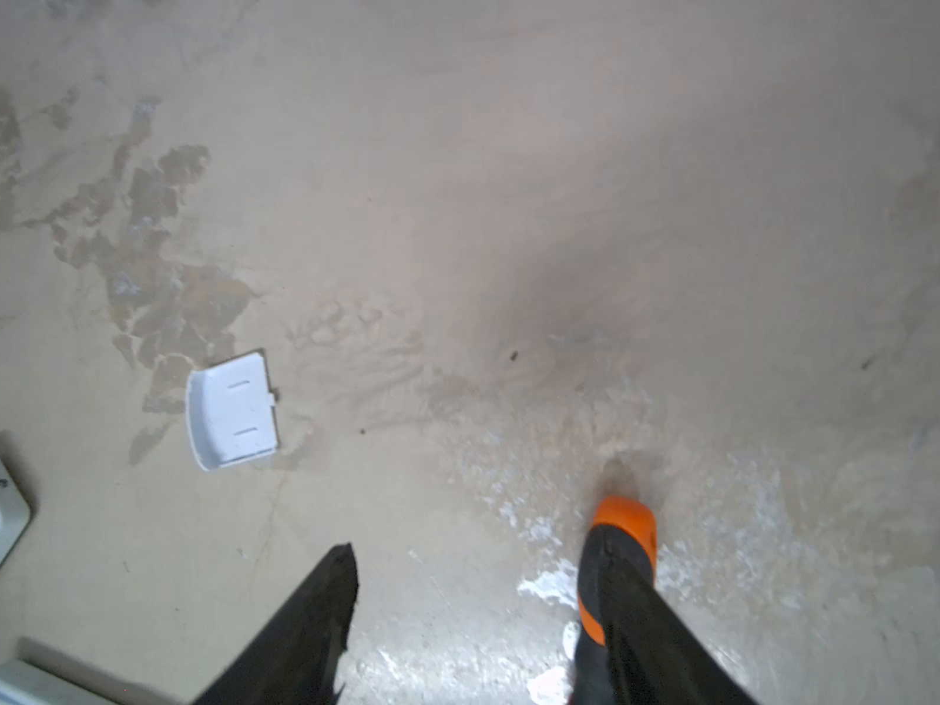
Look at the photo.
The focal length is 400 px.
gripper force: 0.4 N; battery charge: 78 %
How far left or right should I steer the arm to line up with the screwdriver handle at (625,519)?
right: 55 mm
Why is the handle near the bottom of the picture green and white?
It isn't green and white; the handle is orange and black.
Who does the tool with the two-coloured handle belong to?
I can't tell from the photo who owns it.
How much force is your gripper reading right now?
0.4 N
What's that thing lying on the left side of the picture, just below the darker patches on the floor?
It's a small white plastic piece that looks like a cover, with two short slots and a little tab on one edge.
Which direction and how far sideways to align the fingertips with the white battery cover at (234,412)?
left: 121 mm
